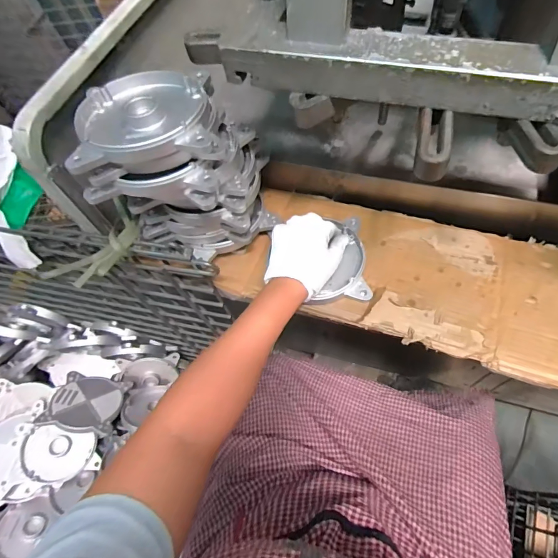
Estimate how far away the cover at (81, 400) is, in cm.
83.9
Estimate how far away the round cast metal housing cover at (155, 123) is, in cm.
42.3
